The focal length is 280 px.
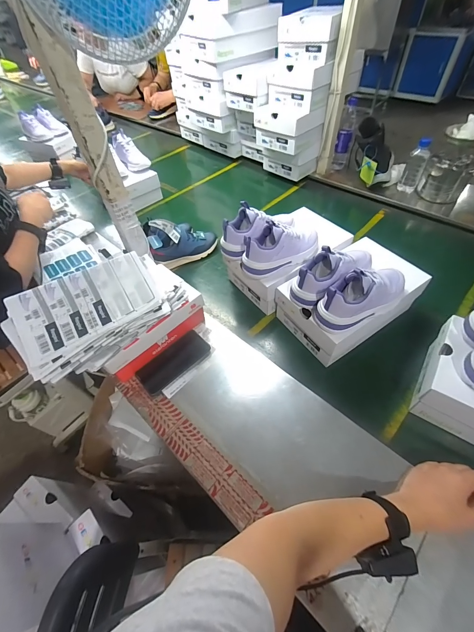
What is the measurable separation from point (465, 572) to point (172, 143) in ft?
7.909

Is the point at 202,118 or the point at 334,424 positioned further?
the point at 202,118

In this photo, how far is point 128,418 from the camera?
2.646 ft

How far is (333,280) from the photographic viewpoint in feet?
1.776

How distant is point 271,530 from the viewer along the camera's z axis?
31.6cm

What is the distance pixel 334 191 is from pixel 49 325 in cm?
109.4

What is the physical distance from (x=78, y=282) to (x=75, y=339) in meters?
0.112

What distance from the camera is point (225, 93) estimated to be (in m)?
1.043

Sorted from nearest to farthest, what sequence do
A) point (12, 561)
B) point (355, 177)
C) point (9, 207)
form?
point (12, 561) < point (9, 207) < point (355, 177)

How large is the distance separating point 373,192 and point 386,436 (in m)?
0.912

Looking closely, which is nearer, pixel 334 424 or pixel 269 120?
pixel 334 424

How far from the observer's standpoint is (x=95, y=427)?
0.771 metres

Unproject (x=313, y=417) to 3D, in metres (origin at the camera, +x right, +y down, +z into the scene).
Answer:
(0.145, 0.192, 0.523)

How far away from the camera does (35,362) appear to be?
462 mm

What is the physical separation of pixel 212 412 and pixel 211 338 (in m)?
0.181

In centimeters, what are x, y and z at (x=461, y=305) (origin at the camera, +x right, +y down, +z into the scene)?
(58.0, -2.6, 71.3)

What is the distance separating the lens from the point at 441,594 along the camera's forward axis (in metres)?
0.380

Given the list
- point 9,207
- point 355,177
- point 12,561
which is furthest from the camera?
point 355,177

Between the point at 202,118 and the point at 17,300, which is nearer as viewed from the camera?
the point at 17,300

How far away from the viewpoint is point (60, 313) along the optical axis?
19.61 inches

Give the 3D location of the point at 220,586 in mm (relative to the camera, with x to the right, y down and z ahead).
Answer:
(-13, 210, 214)

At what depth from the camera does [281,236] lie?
598 mm

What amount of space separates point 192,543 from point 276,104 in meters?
1.302
